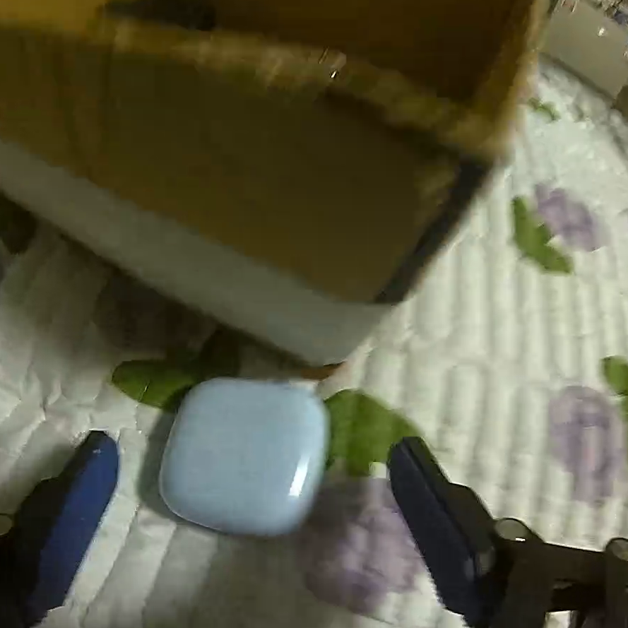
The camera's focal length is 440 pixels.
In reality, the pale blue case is 1.9 in wide.
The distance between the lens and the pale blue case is 4.6 in.
